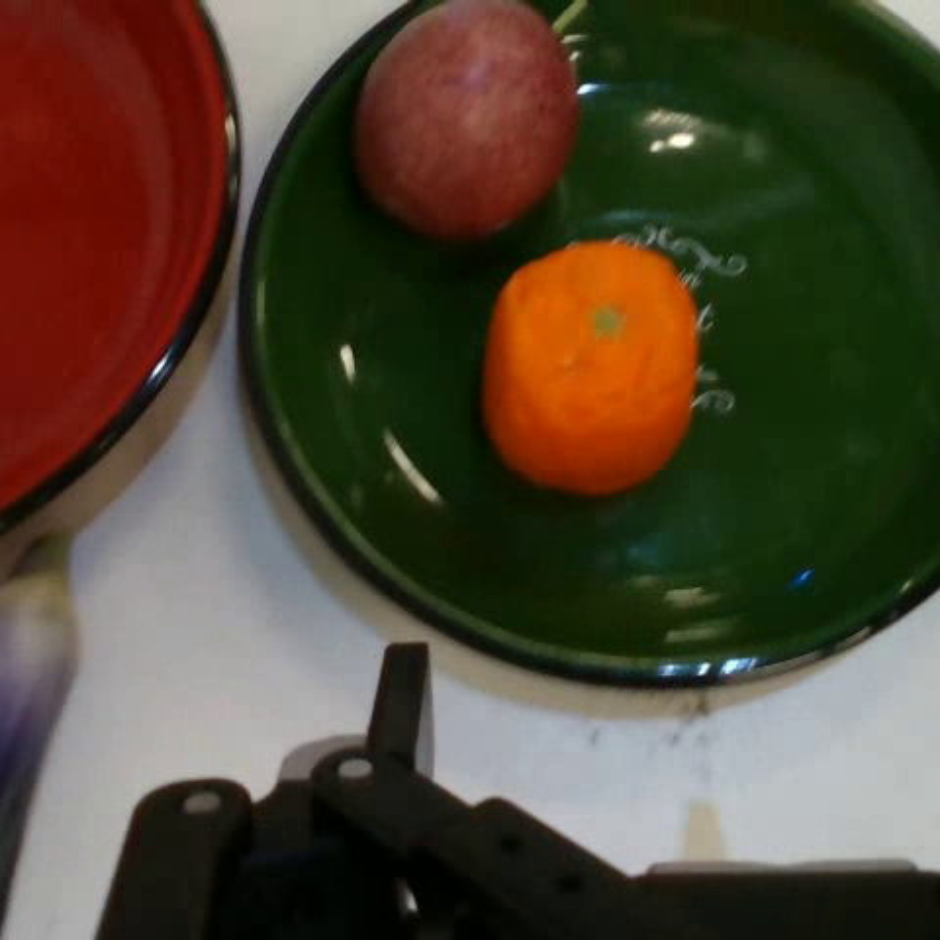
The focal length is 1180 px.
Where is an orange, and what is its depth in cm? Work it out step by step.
Location: (590, 371)
Opposite edges: (573, 493), (609, 243)
Apparent span = sqrt((609 - 573)^2 + (493 - 243)^2) = 253 px
Real span: about 6.8 cm
Depth = focal length * real span / apparent span = 1180 * 6.8 / 253 = 31.7 cm
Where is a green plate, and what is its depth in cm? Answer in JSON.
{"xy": [833, 187], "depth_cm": 36.5}
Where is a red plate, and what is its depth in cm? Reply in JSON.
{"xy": [42, 157], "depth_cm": 37.9}
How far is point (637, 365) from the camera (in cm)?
30.2
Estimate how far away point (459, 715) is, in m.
0.325
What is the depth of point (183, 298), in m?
0.328
